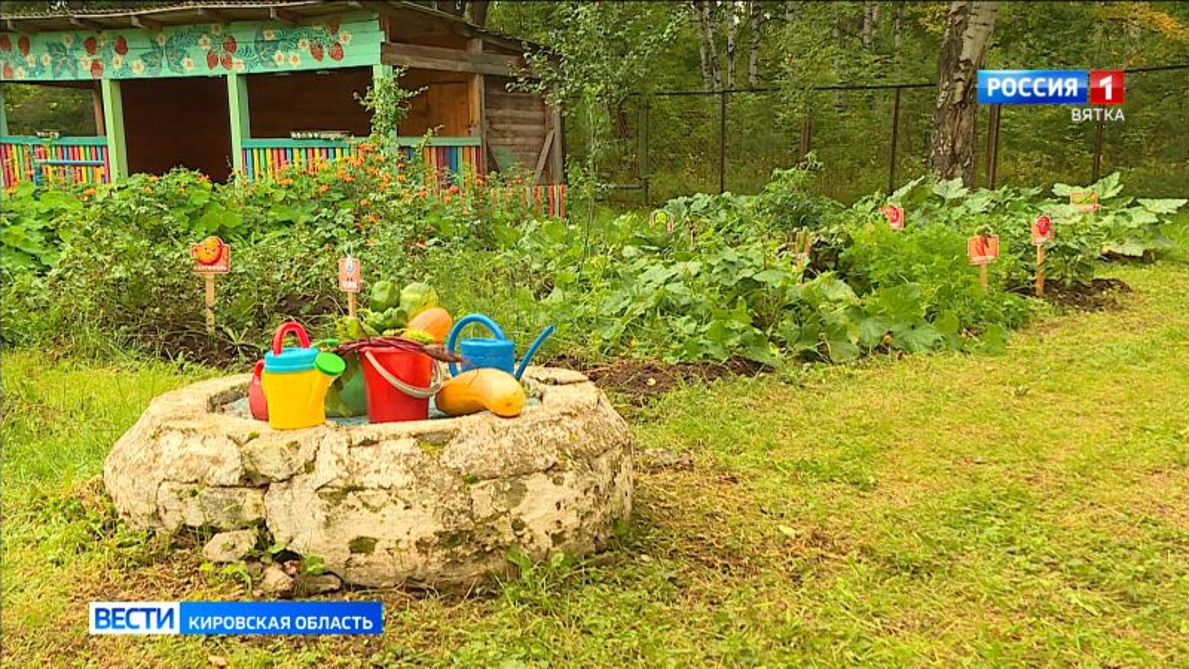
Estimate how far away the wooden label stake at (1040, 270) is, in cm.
725.8
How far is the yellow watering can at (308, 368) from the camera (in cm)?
289.8
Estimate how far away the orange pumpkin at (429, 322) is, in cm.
329.3
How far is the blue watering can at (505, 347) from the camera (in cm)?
314.1
